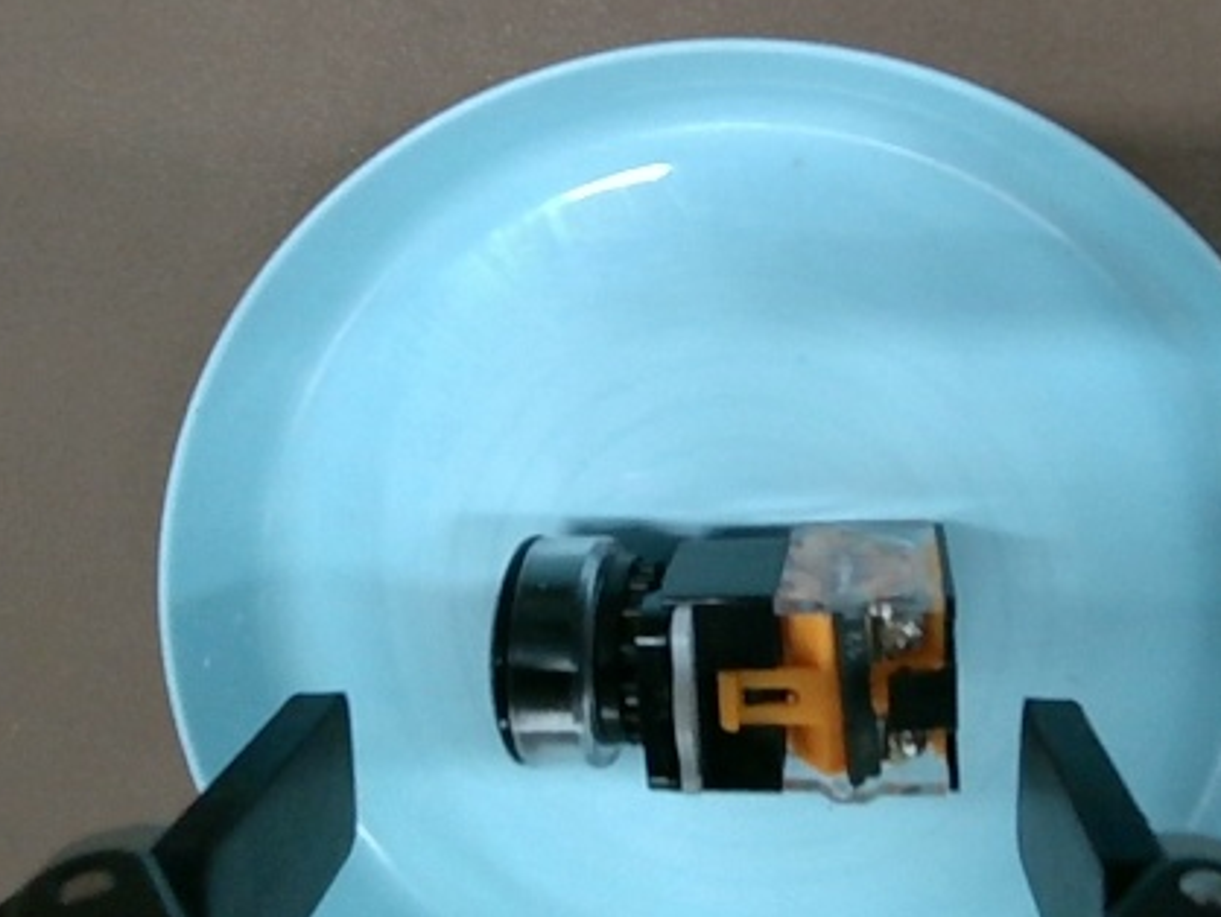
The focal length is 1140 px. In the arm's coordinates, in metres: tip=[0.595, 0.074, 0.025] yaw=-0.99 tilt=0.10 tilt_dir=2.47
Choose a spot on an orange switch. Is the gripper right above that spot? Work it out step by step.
Orange switch: at (734, 664)
Where the gripper would land: (686, 761)
Offset right in the image ≈ 0.008 m
Offset up in the image ≈ 0.018 m
Image right, in the arm's axes = (cos(yaw), sin(yaw)) = (cos(-0.99), sin(-0.99)) = (0.549, -0.836)
Image up, in the arm's axes = (-sin(yaw), cos(yaw)) = (0.836, 0.549)
Move = offset right × image right + offset up × image up = 0.008 × (0.549, -0.836) + 0.018 × (0.836, 0.549) = (0.019, 0.003) m
Target = tip + move = (0.595, 0.074) + (0.019, 0.003) = (0.614, 0.077) m
Length of the move = √(0.019² + 0.003²) = 0.019 m
Lined up (within 0.02 m)? 0.019 < 0.02, so yes
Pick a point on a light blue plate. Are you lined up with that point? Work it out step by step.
Light blue plate: at (398, 351)
Where the gripper would land: (686, 761)
Offset right in the image ≈ -0.048 m
Offset up in the image ≈ 0.058 m
Image right, in the arm's axes = (cos(yaw), sin(yaw)) = (cos(-0.99), sin(-0.99)) = (0.549, -0.836)
Image up, in the arm's axes = (-sin(yaw), cos(yaw)) = (0.836, 0.549)
Move = offset right × image right + offset up × image up = -0.048 × (0.549, -0.836) + 0.058 × (0.836, 0.549) = (0.022, 0.072) m
Target = tip + move = (0.595, 0.074) + (0.022, 0.072) = (0.617, 0.146) m
Length of the move = √(0.022² + 0.072²) = 0.075 m
Lined up (within 0.02 m)? 0.075 ≥ 0.02, so no
